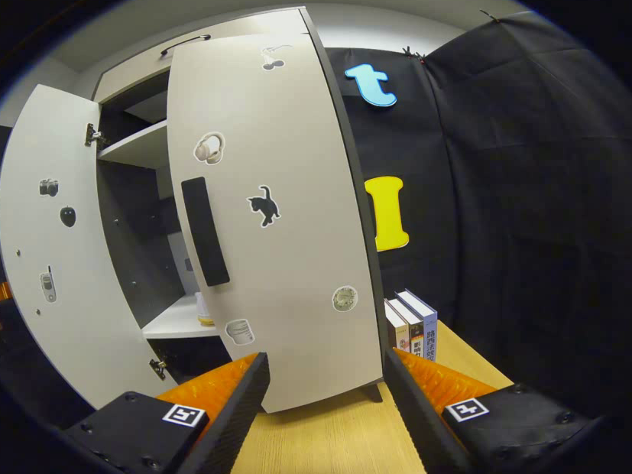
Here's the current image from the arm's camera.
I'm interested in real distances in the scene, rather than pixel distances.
spatial distance the point at (319, 220) to the point at (462, 223): 859mm
farther from viewpoint the point at (360, 155) vs the point at (403, 304): the point at (360, 155)
distance camera to the point at (194, 173): 315mm
the point at (462, 223) observed depth: 930mm
